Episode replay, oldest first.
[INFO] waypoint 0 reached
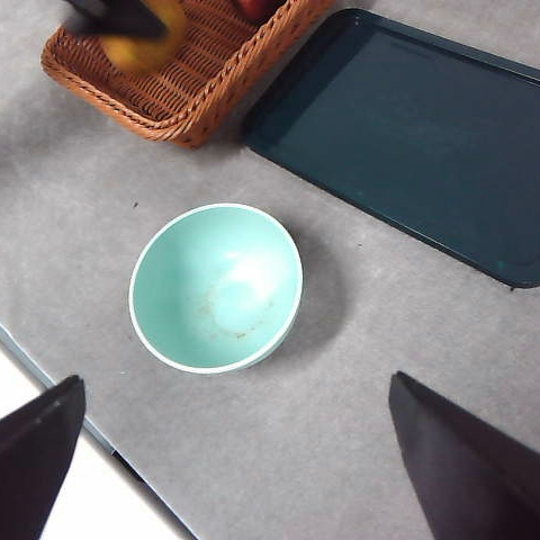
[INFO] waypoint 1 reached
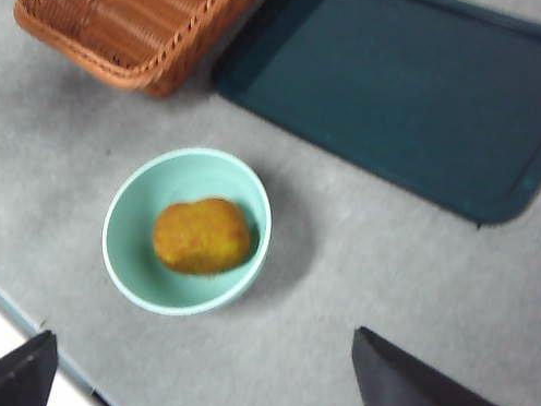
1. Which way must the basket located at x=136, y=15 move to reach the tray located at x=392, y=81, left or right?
right
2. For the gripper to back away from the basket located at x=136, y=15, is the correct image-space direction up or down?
down
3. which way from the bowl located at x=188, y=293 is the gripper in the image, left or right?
right
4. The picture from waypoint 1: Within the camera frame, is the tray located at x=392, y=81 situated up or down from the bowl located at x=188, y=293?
up
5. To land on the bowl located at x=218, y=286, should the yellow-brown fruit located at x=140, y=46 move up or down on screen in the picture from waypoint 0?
down
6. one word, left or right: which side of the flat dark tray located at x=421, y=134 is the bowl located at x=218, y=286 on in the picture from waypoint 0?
left
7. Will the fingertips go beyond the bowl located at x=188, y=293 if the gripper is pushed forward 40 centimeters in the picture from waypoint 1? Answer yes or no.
yes
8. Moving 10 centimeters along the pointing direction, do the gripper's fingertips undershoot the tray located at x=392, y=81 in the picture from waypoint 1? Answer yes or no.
yes
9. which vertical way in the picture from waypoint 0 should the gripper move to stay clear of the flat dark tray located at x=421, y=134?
down
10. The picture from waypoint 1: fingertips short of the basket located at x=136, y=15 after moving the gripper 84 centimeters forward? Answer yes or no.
no
